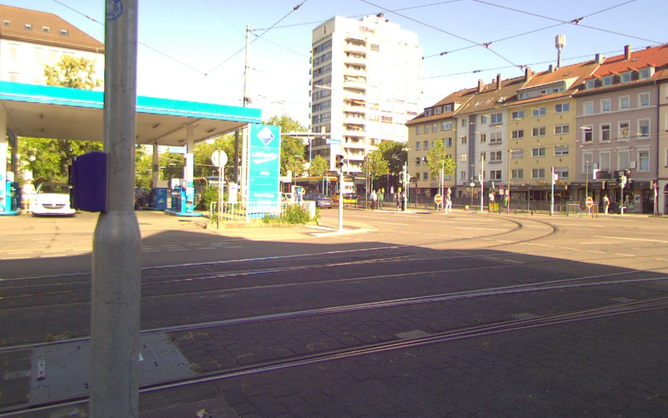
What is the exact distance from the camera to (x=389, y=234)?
15703 millimetres

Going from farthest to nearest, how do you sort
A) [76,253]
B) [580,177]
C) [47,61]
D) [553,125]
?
1. [553,125]
2. [580,177]
3. [47,61]
4. [76,253]

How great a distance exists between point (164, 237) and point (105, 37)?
44.6 feet

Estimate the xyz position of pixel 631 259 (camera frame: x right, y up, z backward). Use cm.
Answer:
(620, -100, -1031)

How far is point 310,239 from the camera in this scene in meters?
13.7

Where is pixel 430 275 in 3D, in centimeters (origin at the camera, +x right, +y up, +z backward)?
(155, -102, -792)

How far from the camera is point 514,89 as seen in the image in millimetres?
71240

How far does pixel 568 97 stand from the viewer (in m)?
63.7

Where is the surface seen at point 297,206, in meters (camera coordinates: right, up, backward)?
(-1.48, 0.10, -19.70)

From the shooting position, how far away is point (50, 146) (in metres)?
48.7

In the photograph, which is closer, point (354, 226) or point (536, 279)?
point (536, 279)

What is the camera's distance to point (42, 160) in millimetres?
48326

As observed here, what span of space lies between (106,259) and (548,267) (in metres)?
8.29

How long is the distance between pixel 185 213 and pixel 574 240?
1786 centimetres

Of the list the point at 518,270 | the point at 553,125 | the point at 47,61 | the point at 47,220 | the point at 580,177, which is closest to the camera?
the point at 518,270

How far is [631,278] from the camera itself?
8.13 meters

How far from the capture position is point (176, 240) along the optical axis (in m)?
14.1

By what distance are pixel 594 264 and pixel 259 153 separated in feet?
44.0

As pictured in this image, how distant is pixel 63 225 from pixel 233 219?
5596 mm

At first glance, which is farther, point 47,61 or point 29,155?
point 47,61

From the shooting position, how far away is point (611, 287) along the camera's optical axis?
7.20 meters

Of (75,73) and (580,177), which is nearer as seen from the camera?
(75,73)

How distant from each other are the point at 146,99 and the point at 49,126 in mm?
11695
